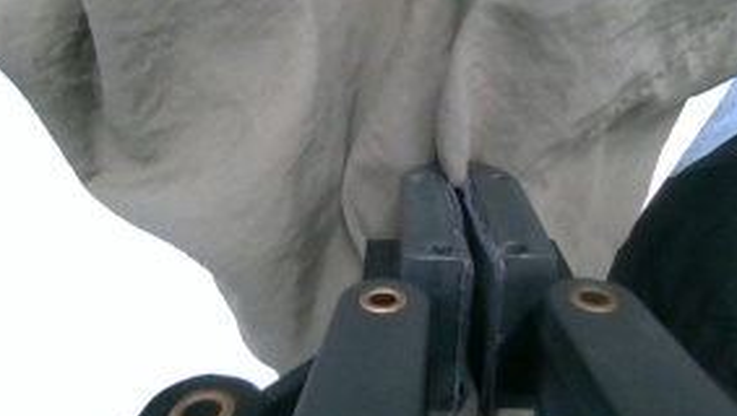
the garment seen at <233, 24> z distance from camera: 10.2 centimetres
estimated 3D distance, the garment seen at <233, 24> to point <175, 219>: 3.7 centimetres
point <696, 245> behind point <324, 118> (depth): 6.1 centimetres
